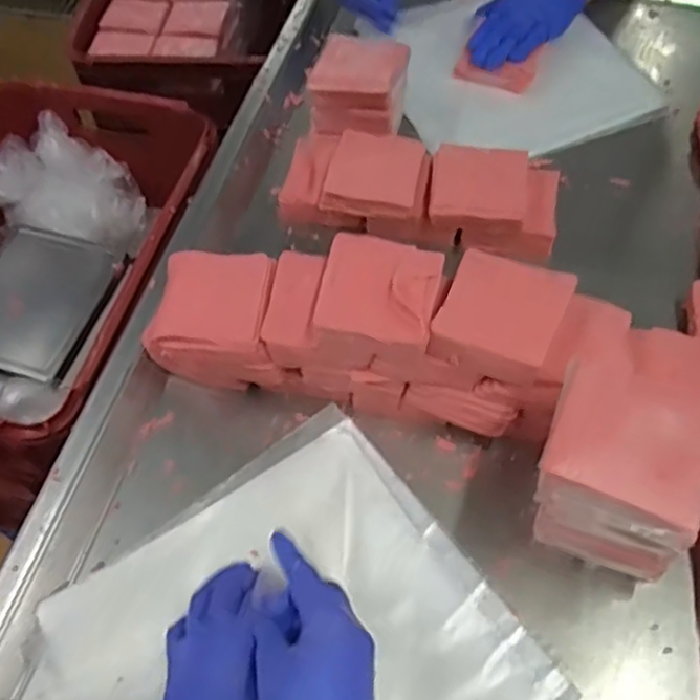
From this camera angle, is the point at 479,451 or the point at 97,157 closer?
the point at 479,451

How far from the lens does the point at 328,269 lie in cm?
56.5

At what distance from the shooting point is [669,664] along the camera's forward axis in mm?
510

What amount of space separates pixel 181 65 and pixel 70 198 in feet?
0.859

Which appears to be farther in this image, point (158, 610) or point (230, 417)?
point (230, 417)

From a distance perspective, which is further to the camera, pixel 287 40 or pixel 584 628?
pixel 287 40

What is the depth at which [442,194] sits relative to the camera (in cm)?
70.2

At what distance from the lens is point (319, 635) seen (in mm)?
418

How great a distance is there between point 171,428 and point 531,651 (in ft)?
1.130

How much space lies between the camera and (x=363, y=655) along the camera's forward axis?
425 millimetres

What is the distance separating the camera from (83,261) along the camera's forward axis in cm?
98.0

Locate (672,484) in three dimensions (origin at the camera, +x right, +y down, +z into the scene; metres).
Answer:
(0.189, 0.079, 0.418)

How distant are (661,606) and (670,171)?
1.521ft

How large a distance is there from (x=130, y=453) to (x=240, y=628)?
8.57 inches

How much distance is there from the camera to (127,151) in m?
1.068

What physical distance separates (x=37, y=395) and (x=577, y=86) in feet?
2.459

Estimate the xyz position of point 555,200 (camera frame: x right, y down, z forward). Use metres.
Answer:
(0.210, -0.152, 0.729)

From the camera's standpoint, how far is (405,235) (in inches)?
28.13

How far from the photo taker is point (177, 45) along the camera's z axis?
115.0 cm

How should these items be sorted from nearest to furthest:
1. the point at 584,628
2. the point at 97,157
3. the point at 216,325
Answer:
the point at 584,628 < the point at 216,325 < the point at 97,157

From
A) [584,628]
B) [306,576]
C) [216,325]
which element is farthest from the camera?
[216,325]

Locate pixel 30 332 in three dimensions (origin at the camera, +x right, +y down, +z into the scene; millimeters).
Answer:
(-429, -23, 961)

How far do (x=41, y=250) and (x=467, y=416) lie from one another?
0.647 meters
